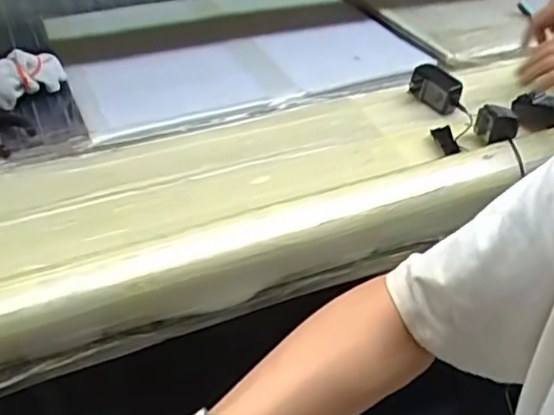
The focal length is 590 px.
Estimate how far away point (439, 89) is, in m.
0.767
